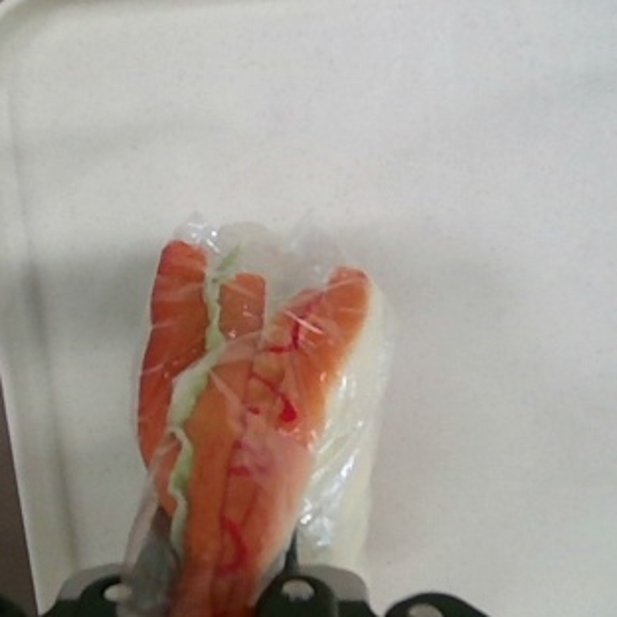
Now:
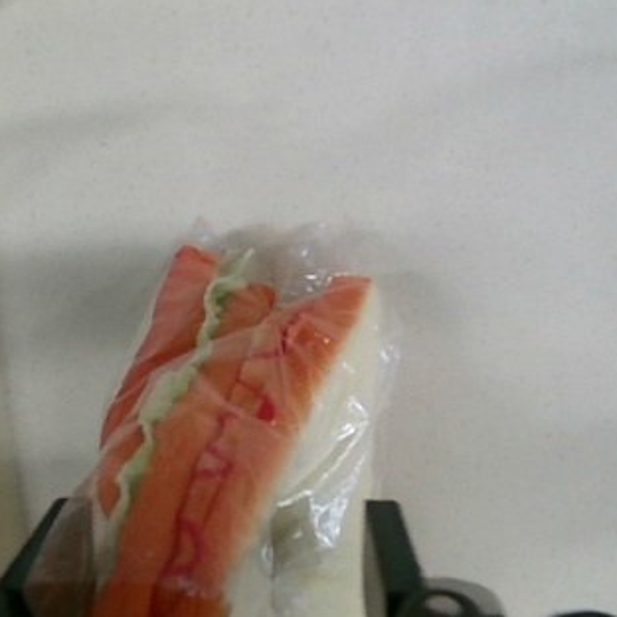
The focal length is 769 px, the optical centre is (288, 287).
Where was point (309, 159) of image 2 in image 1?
[316, 161]
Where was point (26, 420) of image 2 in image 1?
[65, 393]
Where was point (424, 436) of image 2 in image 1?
[416, 403]
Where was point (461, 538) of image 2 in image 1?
[450, 494]
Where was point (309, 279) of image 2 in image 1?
[314, 270]
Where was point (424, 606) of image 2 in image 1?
on the gripper
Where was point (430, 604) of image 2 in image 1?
on the gripper
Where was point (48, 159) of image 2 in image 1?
[86, 161]
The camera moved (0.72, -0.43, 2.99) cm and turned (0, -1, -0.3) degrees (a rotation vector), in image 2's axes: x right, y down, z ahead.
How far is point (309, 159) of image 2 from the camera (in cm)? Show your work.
Match in image 1: (316, 161)
Lens distortion: small
With the camera's turn undone = (316, 161) rotated by (0, 1, 0.3) degrees = (330, 161)
Shift in x = 330 - 309 = 21 px
Pixels from centre = 330 - 288 = 42 px
Depth = (focal length * move right - pixels from centre * move ahead) / shift = (769 * 0.72 - 42 * 2.99) / 21 = (553.68 - 125.58) / 21 = 428.1 / 21 = 20.4 cm
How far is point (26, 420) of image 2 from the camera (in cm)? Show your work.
Match in image 1: (65, 393)
Lens distortion: small
With the camera's turn undone = (65, 393) rotated by (0, 1, 0.3) degrees = (79, 391)
Shift in x = 79 - 26 = 53 px
Pixels from centre = 79 - 288 = -209 px
Depth = (focal length * move right - pixels from centre * move ahead) / shift = (769 * 0.72 - (-209) * 2.99) / 53 = (553.68 - (-624.91)) / 53 = 1178.59 / 53 = 22.2 cm
